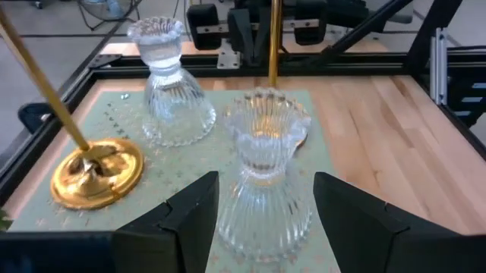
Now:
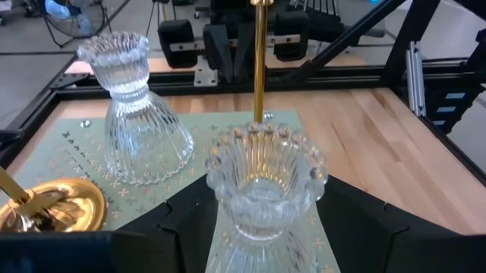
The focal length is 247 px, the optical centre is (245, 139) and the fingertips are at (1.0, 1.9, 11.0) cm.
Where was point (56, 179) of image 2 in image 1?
[104, 139]
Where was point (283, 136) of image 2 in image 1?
[281, 98]
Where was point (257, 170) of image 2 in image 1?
[261, 125]
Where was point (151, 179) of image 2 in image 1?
[180, 142]
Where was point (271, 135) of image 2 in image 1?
[272, 97]
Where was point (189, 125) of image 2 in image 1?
[212, 100]
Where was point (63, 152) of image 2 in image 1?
[107, 118]
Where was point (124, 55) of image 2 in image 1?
[164, 36]
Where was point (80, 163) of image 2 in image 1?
[122, 127]
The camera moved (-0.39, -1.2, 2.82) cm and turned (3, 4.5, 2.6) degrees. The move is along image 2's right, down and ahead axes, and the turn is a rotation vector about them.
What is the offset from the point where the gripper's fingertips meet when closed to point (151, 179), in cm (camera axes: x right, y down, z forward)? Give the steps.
Match in image 1: (180, 142)
Lens distortion: small
Corrected for the turn = (180, 142) rotated by (-3, -4.5, -2.6) degrees = (159, 159)
Parallax in y = 159 - 179 = -20 px
Pixels from centre = 159 - 139 = 20 px
Depth = (focal length * move down - pixels from centre * move ahead) / parallax = (247 * (-1.2) - 20 * 2.82) / (-20) = (-296.4 - 56.4) / (-20) = -352.8 / (-20) = 17.6 cm
Right of the camera = (x - centre x) * depth / focal length = (151 - 245) * 17.6 / 247 = -6.7 cm
Down from the camera = (y - centre y) * depth / focal length = (179 - 139) * 17.6 / 247 = 2.9 cm
Offset = (right, down, depth) - fingertips = (-6.7, 2.9, 17.6) - (1.0, 1.9, 11.0) = (-7.7, 1.0, 6.6) cm
Between the fingers? no
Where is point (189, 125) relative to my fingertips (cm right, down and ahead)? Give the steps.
Match in image 1: (212, 100)
Lens distortion: small
Corrected for the turn = (212, 100) rotated by (-3, -4.5, -2.6) degrees = (191, 115)
Parallax in y = 115 - 125 = -10 px
Pixels from centre = 115 - 139 = -24 px
Depth = (focal length * move down - pixels from centre * move ahead) / parallax = (247 * (-1.2) - (-24) * 2.82) / (-10) = (-296.4 - (-67.68)) / (-10) = -228.72 / (-10) = 22.9 cm
Right of the camera = (x - centre x) * depth / focal length = (189 - 245) * 22.9 / 247 = -5.2 cm
Down from the camera = (y - centre y) * depth / focal length = (125 - 139) * 22.9 / 247 = -1.3 cm
Offset = (right, down, depth) - fingertips = (-5.2, -1.3, 22.9) - (1.0, 1.9, 11.0) = (-6.2, -3.2, 11.9) cm
Between the fingers? no
